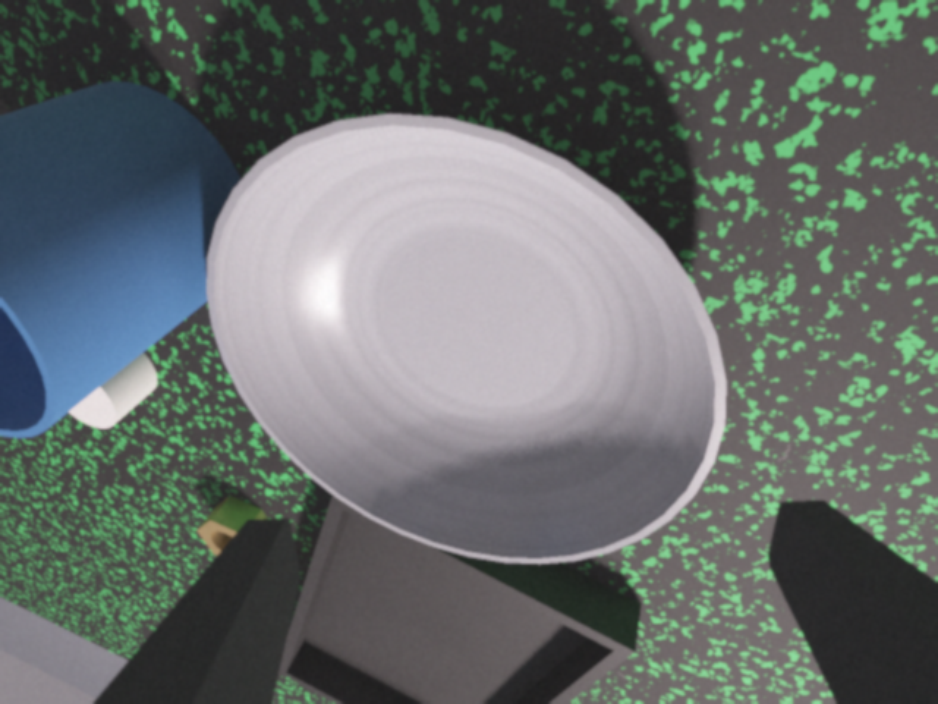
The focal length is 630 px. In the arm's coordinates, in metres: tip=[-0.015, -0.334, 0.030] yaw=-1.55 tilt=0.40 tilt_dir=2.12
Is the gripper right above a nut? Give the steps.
Nut: pixel (227, 522)
Spot straight below the gripper: (626, 237)
Gap right in the image ≈ -0.212 m
Gap up in the image ≈ -0.224 m
Image right, in the arm's axes = (cos(yaw), sin(yaw)) = (cos(-1.55), sin(-1.55)) = (0.021, -1.000)
Image up, in the arm's axes = (-sin(yaw), cos(yaw)) = (1.000, 0.021)
Move = gap right · image right + gap up · image up = -0.212 · (0.021, -1.000) + (-0.224) · (1.000, 0.021) = (-0.228, 0.207) m
Target = tip + move = (-0.015, -0.334) + (-0.228, 0.207) = (-0.243, -0.127) m
Length of the move = √((-0.228)² + 0.207²) = 0.308 m
Lined up (within 0.02 m)? 0.308 ≥ 0.02, so no
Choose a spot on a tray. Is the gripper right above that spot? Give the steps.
Tray: pixel (447, 624)
Spot straight below the gripper: (626, 237)
Gap right in the image ≈ -0.077 m
Gap up in the image ≈ -0.287 m
Image right, in the arm's axes = (cos(yaw), sin(yaw)) = (cos(-1.55), sin(-1.55)) = (0.021, -1.000)
Image up, in the arm's axes = (-sin(yaw), cos(yaw)) = (1.000, 0.021)
Move = gap right · image right + gap up · image up = -0.077 · (0.021, -1.000) + (-0.287) · (1.000, 0.021) = (-0.289, 0.071) m
Target = tip + move = (-0.015, -0.334) + (-0.289, 0.071) = (-0.304, -0.263) m
Length of the move = √((-0.289)² + 0.071²) = 0.298 m
Lined up (within 0.02 m)? 0.298 ≥ 0.02, so no
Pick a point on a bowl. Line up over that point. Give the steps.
Bowl: pixel (466, 339)
Spot straight below the gripper: (626, 237)
Gap right in the image ≈ -0.058 m
Gap up in the image ≈ -0.064 m
Image right, in the arm's axes = (cos(yaw), sin(yaw)) = (cos(-1.55), sin(-1.55)) = (0.021, -1.000)
Image up, in the arm's axes = (-sin(yaw), cos(yaw)) = (1.000, 0.021)
Move = gap right · image right + gap up · image up = -0.058 · (0.021, -1.000) + (-0.064) · (1.000, 0.021) = (-0.065, 0.057) m
Target = tip + move = (-0.015, -0.334) + (-0.065, 0.057) = (-0.080, -0.277) m
Length of the move = √((-0.065)² + 0.057²) = 0.086 m
Lined up to begin with (within 0.02 m)? 0.086 ≥ 0.02, so no
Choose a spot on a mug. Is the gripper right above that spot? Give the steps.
Mug: pixel (98, 241)
Spot straight below the gripper: (626, 237)
Gap right in the image ≈ -0.155 m
Gap up in the image ≈ -0.003 m
Image right, in the arm's axes = (cos(yaw), sin(yaw)) = (cos(-1.55), sin(-1.55)) = (0.021, -1.000)
Image up, in the arm's axes = (-sin(yaw), cos(yaw)) = (1.000, 0.021)
Move = gap right · image right + gap up · image up = -0.155 · (0.021, -1.000) + (-0.003) · (1.000, 0.021) = (-0.006, 0.155) m
Target = tip + move = (-0.015, -0.334) + (-0.006, 0.155) = (-0.021, -0.179) m
Length of the move = √((-0.006)² + 0.155²) = 0.155 m
Lined up (within 0.02 m)? 0.155 ≥ 0.02, so no
